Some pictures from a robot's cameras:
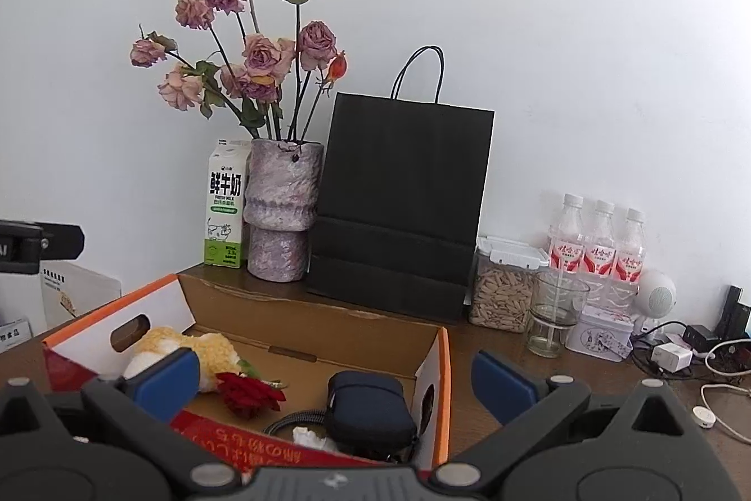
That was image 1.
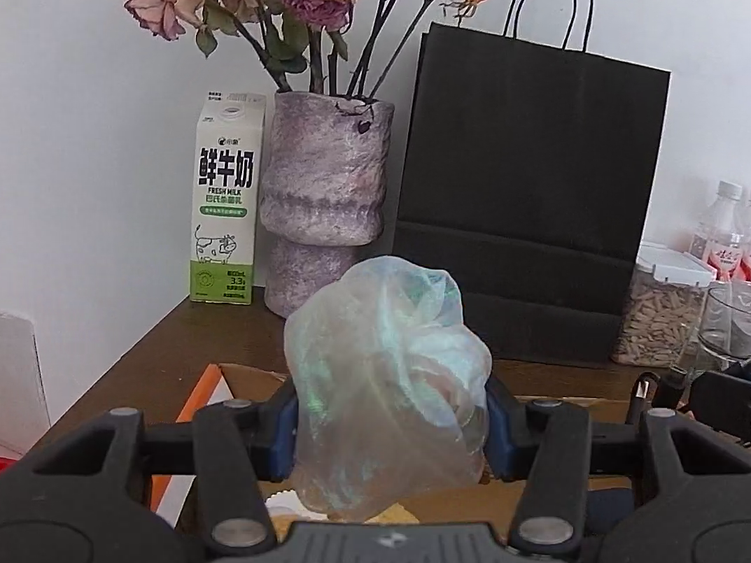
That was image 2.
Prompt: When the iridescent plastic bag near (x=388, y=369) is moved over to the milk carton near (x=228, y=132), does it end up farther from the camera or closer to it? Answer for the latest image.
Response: farther

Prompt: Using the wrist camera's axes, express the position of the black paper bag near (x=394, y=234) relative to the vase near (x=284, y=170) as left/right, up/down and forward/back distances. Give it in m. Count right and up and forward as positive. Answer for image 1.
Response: (+0.170, -0.103, -0.023)

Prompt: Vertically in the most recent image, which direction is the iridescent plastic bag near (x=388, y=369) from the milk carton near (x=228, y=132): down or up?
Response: down

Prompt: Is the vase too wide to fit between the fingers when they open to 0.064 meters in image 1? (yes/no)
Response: yes

